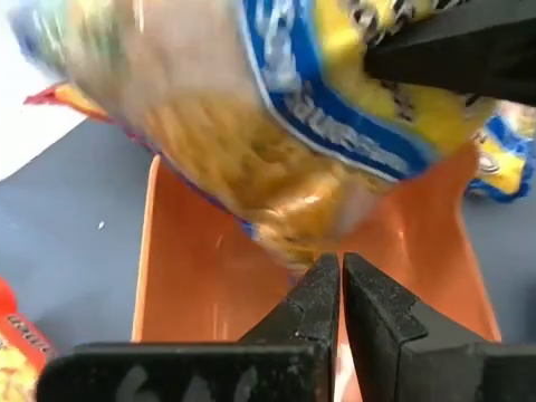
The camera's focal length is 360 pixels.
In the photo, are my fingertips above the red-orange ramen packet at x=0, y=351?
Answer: Yes.
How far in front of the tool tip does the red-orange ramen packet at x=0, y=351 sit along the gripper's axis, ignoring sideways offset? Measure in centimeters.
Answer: The red-orange ramen packet at x=0, y=351 is 2 centimeters ahead.
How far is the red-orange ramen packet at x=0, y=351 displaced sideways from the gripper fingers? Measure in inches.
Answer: Around 5 inches to the left.
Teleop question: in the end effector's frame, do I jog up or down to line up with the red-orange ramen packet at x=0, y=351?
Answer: It's down.
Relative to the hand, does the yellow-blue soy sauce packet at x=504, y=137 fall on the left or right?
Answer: Right, I think.
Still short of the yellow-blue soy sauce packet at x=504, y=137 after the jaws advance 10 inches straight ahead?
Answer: no
